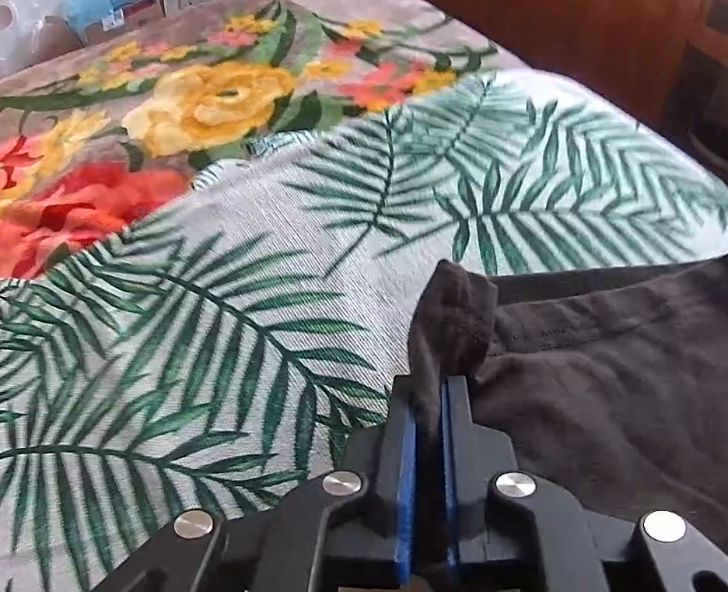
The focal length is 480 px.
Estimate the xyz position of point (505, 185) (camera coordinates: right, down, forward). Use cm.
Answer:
(6.6, -5.2, 21.4)

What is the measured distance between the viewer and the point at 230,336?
0.558 ft

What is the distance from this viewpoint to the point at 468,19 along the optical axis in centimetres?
134.7

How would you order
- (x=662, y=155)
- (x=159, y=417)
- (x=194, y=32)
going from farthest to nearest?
1. (x=194, y=32)
2. (x=662, y=155)
3. (x=159, y=417)

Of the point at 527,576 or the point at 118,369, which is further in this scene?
the point at 118,369

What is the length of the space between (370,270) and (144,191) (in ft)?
1.821

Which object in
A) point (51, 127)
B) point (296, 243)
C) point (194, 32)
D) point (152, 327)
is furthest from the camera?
point (194, 32)

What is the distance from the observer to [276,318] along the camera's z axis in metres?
0.174

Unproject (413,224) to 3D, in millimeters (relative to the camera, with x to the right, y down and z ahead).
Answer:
(20, -30, 200)

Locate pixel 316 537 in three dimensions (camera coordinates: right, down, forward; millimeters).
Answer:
(-8, 38, 69)

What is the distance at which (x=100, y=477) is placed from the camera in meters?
0.138

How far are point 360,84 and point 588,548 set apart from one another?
80.8cm

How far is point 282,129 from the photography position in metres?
0.692

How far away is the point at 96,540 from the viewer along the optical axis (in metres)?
0.125

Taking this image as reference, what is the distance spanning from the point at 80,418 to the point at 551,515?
157mm

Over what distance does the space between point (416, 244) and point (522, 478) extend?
0.127 metres

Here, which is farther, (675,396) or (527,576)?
(675,396)

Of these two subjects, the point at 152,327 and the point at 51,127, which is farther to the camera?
the point at 51,127

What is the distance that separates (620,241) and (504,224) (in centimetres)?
5.4

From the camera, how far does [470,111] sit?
251 mm

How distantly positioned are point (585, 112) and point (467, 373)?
0.696 ft

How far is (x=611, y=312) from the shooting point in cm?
16.0

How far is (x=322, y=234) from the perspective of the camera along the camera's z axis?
198 millimetres
